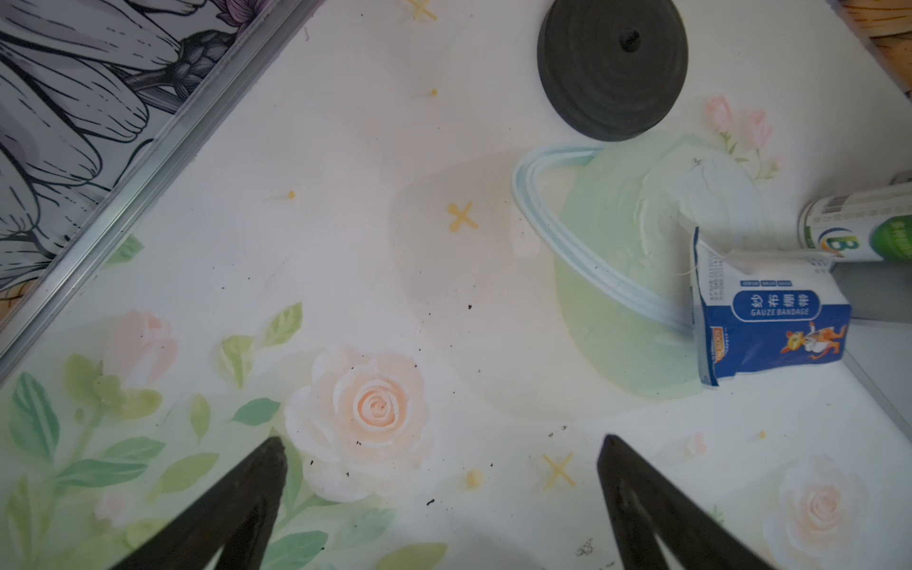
Advance the TCP 7cm along its approach direction: would it remain short of the pale face mask @ (618, 257)?
Yes.
Is the pale face mask @ (618, 257) positioned to the left or right of the gripper in this frame?
From what I can see, right.
